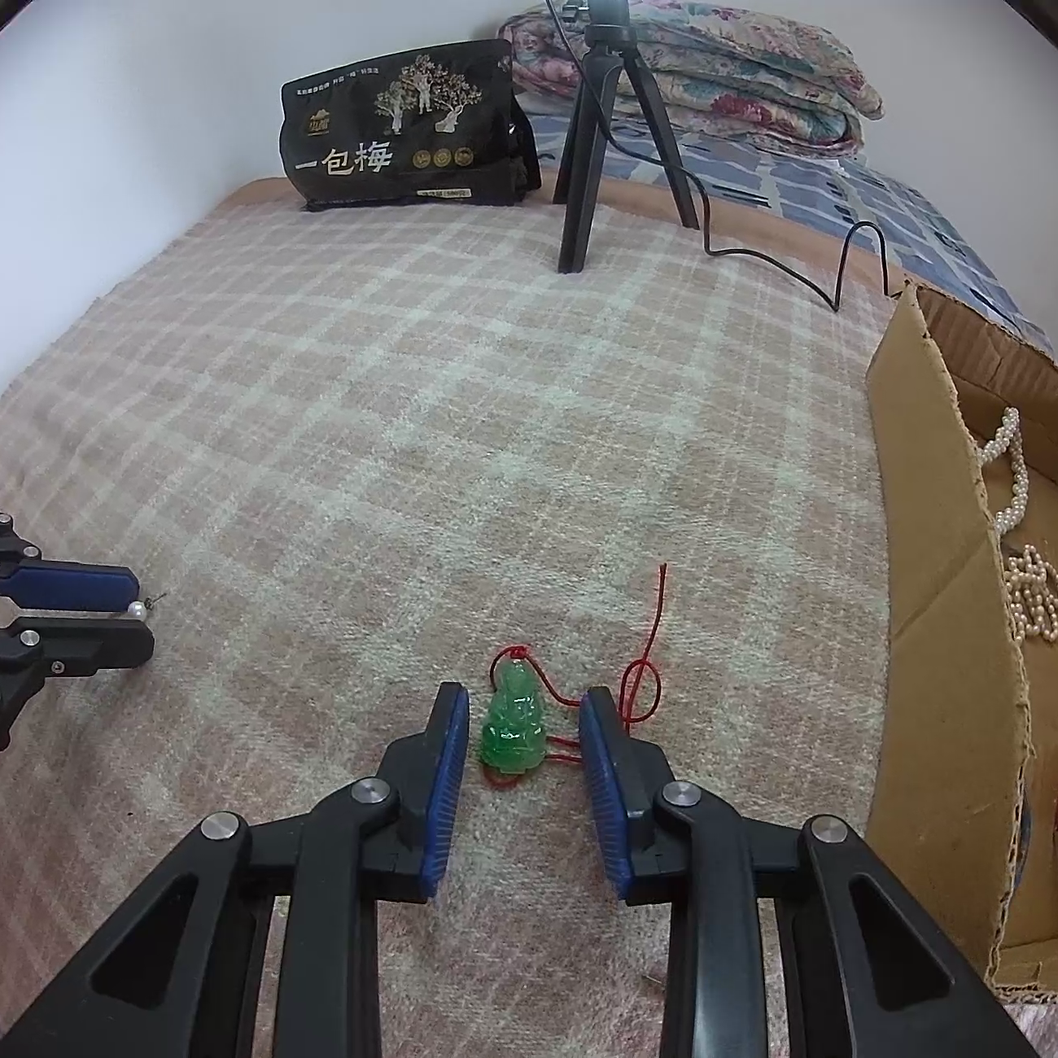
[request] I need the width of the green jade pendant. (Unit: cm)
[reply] 1.5
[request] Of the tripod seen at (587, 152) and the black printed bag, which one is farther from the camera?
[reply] black printed bag
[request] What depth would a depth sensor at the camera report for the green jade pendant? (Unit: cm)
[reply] 12.0
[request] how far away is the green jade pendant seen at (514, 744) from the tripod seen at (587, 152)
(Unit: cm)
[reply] 31.0
